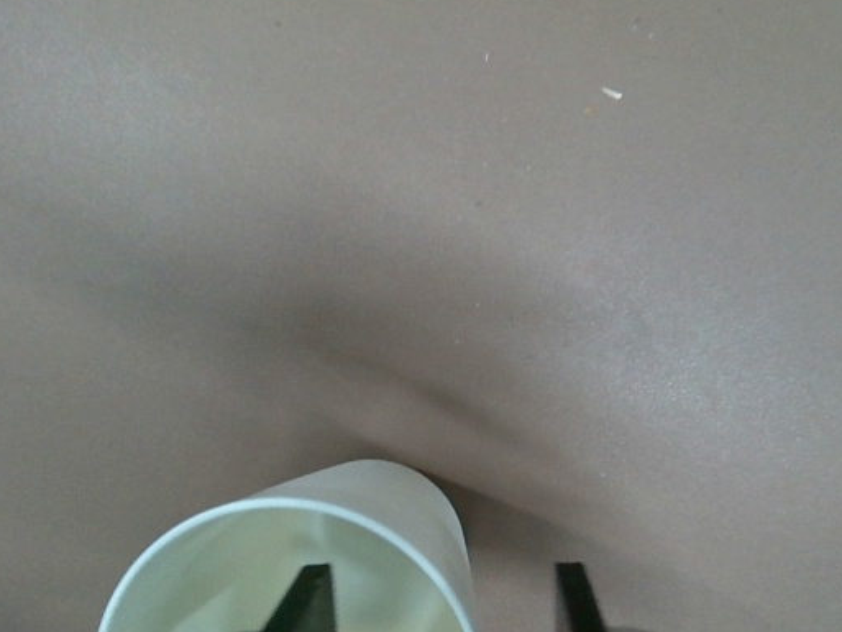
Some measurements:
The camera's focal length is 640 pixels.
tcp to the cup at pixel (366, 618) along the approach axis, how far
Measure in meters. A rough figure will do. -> 0.03 meters
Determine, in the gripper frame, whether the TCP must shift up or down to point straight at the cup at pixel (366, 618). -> down
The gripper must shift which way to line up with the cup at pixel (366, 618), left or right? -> left
